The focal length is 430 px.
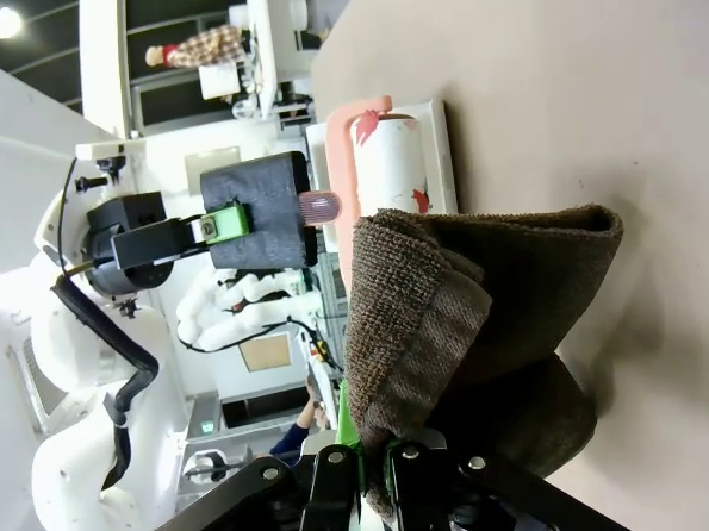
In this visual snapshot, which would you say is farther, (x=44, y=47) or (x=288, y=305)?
(x=44, y=47)

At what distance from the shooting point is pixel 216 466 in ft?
6.657

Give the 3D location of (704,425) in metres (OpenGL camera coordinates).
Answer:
(0.143, -0.064, -0.126)

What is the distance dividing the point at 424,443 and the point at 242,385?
18.344 feet

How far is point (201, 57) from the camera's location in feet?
11.477

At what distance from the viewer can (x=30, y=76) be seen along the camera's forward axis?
13.197 feet

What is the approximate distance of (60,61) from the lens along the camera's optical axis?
413.9cm

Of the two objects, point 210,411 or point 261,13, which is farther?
point 210,411

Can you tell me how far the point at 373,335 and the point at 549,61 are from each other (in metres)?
0.166

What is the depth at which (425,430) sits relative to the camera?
0.116 metres

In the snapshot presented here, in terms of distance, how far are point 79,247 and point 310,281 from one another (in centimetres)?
207.3

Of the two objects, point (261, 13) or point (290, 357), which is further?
point (290, 357)

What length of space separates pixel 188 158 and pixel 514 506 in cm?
590.2

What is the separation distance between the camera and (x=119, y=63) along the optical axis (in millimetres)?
4510

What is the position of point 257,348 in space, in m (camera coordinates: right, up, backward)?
(-0.708, -0.605, -3.095)

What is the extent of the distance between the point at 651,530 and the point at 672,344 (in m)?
0.104

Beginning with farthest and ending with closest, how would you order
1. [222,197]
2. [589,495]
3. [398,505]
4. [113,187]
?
[113,187]
[222,197]
[589,495]
[398,505]

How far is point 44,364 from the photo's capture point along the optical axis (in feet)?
1.167

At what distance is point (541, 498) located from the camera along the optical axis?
83 millimetres

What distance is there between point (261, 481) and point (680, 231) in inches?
6.56

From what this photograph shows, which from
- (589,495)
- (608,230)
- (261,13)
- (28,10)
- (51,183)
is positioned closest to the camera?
(608,230)

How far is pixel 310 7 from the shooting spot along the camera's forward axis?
3.806m

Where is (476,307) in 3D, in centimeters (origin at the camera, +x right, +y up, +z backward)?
(3.1, -1.1, -10.9)
